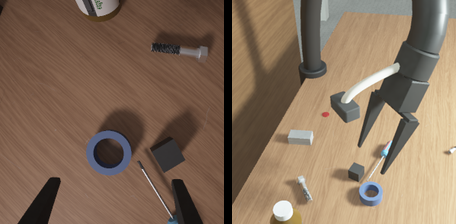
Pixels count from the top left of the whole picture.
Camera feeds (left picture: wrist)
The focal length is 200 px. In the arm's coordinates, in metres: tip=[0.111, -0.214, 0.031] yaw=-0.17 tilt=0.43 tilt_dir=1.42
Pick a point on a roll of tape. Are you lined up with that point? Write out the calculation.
Roll of tape: pixel (103, 165)
Spot straight below the gripper: (123, 155)
Gap right in the image ≈ -0.021 m
Gap up in the image ≈ -0.010 m
Image right, in the arm's axes = (cos(yaw), sin(yaw)) = (cos(-0.17), sin(-0.17)) = (0.986, -0.169)
Image up, in the arm's axes = (-sin(yaw), cos(yaw)) = (0.169, 0.986)
Move = gap right × image right + gap up × image up = -0.021 × (0.986, -0.169) + (-0.010) × (0.169, 0.986) = (-0.022, -0.006) m
Target = tip + move = (0.111, -0.214) + (-0.022, -0.006) = (0.089, -0.220) m
Length of the move = √((-0.022)² + (-0.006)²) = 0.023 m
Lined up (within 0.02 m)? 0.023 ≥ 0.02, so no
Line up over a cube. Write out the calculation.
Cube: pixel (168, 154)
Spot straight below the gripper: (123, 155)
Gap right in the image ≈ 0.046 m
Gap up in the image ≈ 0.005 m
Image right, in the arm's axes = (cos(yaw), sin(yaw)) = (cos(-0.17), sin(-0.17)) = (0.986, -0.169)
Image up, in the arm's axes = (-sin(yaw), cos(yaw)) = (0.169, 0.986)
Move = gap right × image right + gap up × image up = 0.046 × (0.986, -0.169) + 0.005 × (0.169, 0.986) = (0.046, -0.003) m
Target = tip + move = (0.111, -0.214) + (0.046, -0.003) = (0.157, -0.217) m
Length of the move = √(0.046² + (-0.003)²) = 0.046 m
Lined up before moving (within 0.02 m)? 0.046 ≥ 0.02, so no
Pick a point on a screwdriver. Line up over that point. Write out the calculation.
Screwdriver: pixel (173, 218)
Spot straight below the gripper: (123, 155)
Gap right in the image ≈ 0.058 m
Gap up in the image ≈ -0.076 m
Image right, in the arm's axes = (cos(yaw), sin(yaw)) = (cos(-0.17), sin(-0.17)) = (0.986, -0.169)
Image up, in the arm's axes = (-sin(yaw), cos(yaw)) = (0.169, 0.986)
Move = gap right × image right + gap up × image up = 0.058 × (0.986, -0.169) + (-0.076) × (0.169, 0.986) = (0.044, -0.085) m
Target = tip + move = (0.111, -0.214) + (0.044, -0.085) = (0.155, -0.299) m
Length of the move = √(0.044² + (-0.085)²) = 0.096 m
Lined up before moving (within 0.02 m)? 0.096 ≥ 0.02, so no
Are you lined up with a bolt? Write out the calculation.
Bolt: pixel (182, 50)
Spot straight below the gripper: (123, 155)
Gap right in the image ≈ 0.067 m
Gap up in the image ≈ 0.115 m
Image right, in the arm's axes = (cos(yaw), sin(yaw)) = (cos(-0.17), sin(-0.17)) = (0.986, -0.169)
Image up, in the arm's axes = (-sin(yaw), cos(yaw)) = (0.169, 0.986)
Move = gap right × image right + gap up × image up = 0.067 × (0.986, -0.169) + 0.115 × (0.169, 0.986) = (0.085, 0.102) m
Target = tip + move = (0.111, -0.214) + (0.085, 0.102) = (0.196, -0.112) m
Length of the move = √(0.085² + 0.102²) = 0.133 m
Lined up (within 0.02 m)? 0.133 ≥ 0.02, so no
